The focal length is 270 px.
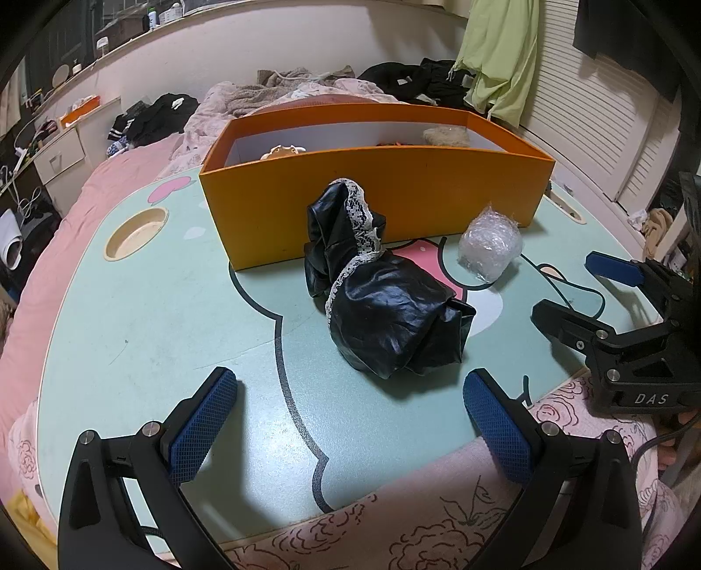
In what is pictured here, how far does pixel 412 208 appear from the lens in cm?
15.4

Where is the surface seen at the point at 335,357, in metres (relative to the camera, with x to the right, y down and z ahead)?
(-0.006, 0.029, 0.123)

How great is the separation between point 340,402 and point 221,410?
5.0cm

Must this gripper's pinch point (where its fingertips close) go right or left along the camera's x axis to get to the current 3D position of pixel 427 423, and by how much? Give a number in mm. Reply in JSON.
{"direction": "right", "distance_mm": 33}

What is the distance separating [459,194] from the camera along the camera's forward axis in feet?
0.498

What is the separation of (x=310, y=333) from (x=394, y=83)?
1.293 meters

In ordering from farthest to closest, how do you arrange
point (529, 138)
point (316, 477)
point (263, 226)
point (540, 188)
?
point (529, 138), point (540, 188), point (263, 226), point (316, 477)

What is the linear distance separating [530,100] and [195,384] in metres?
1.265

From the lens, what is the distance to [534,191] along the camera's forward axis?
16.2 cm

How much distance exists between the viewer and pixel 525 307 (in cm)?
14.0

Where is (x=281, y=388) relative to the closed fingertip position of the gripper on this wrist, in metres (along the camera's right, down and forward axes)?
(-0.030, 0.007, -0.019)

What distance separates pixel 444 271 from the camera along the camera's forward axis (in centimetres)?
15.7

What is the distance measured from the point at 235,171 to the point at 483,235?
0.137 metres

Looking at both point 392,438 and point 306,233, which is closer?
point 392,438

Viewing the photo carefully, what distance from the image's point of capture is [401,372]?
117 mm

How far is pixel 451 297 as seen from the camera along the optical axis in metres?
0.095

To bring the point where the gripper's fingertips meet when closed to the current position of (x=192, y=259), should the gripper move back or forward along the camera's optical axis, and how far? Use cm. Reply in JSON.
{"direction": "forward", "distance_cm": 3.4}

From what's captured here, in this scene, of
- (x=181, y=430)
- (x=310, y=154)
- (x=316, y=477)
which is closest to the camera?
(x=181, y=430)

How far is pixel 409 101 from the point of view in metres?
0.921

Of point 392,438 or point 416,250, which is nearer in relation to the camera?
point 392,438

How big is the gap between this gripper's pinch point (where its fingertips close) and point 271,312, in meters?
0.048

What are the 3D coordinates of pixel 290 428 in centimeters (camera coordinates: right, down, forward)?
(-2.5, 5.6, 10.1)

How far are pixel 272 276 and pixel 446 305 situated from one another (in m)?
0.101

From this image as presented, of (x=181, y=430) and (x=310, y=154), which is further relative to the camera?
(x=310, y=154)

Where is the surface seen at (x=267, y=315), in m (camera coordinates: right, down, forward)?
(-0.043, 0.011, 0.136)

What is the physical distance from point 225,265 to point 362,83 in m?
1.075

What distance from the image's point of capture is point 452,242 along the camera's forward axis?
0.174 m
